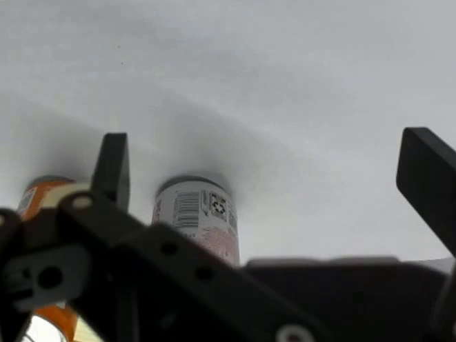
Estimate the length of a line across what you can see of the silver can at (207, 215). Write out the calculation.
Real span ≈ 5.7 cm
Opposite edges: (161, 189), (236, 231)
Span in the image = √((236 − 161)² + (231 − 189)²) = 86 px
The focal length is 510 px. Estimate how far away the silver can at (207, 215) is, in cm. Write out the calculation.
Distance = focal length × real span ÷ span in the image = 510 × 5.7 ÷ 86 = 33.8 cm
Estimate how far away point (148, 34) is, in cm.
28.6
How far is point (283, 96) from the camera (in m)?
0.301
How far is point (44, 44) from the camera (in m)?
0.294
